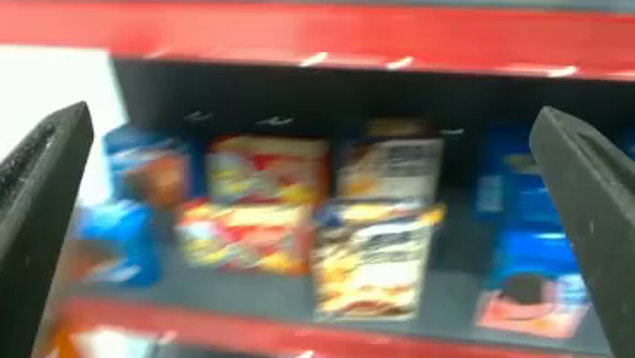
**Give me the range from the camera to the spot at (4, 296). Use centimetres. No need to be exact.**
About 8 cm.

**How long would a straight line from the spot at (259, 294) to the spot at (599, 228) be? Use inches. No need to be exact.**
About 24 in.

